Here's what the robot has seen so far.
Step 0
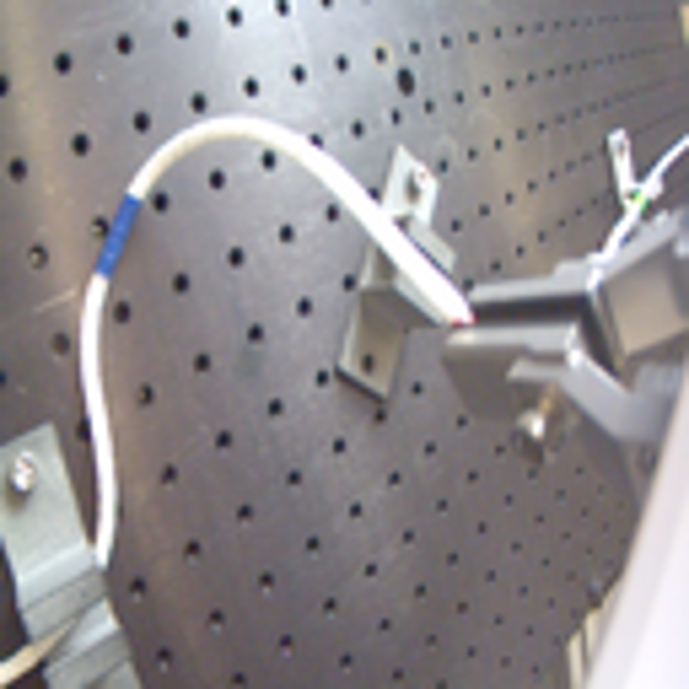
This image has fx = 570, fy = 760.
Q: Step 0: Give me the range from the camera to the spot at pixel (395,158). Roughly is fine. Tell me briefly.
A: It's roughly 0.26 metres from the lens.
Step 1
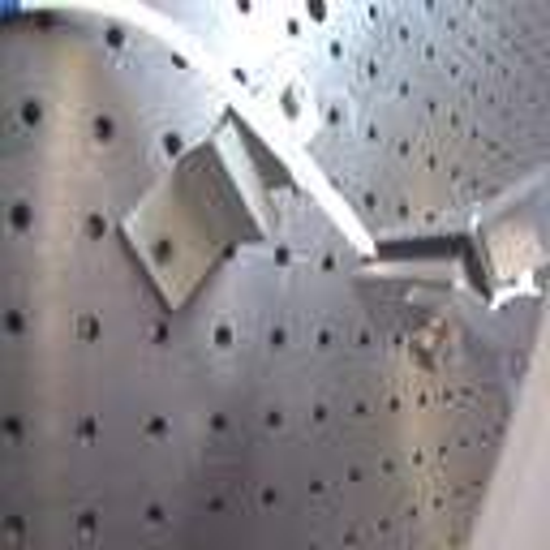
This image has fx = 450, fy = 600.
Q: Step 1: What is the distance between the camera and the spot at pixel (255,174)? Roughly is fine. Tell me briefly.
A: Its depth is about 0.13 metres.
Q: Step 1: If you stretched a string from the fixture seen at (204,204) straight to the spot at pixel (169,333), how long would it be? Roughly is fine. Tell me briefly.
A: Looks like 0.03 metres.
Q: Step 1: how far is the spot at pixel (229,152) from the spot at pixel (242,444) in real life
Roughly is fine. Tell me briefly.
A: My estimate is 0.08 metres.
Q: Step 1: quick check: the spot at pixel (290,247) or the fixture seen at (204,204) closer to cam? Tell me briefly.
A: The fixture seen at (204,204) is nearer.
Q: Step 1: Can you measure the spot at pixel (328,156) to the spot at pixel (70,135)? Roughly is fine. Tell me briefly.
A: Roughly 0.11 metres in a straight line.
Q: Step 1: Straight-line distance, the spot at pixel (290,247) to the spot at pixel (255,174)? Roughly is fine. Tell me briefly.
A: I'd say 0.05 metres.
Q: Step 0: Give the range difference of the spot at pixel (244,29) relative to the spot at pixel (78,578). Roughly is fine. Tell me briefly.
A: 0.07 metres more distance.
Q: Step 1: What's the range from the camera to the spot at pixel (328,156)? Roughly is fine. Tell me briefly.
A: 0.19 metres or so.
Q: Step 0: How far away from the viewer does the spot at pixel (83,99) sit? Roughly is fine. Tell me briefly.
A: 0.18 metres.
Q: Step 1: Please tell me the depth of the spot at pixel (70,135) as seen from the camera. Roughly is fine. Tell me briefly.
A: It's about 0.13 metres away.
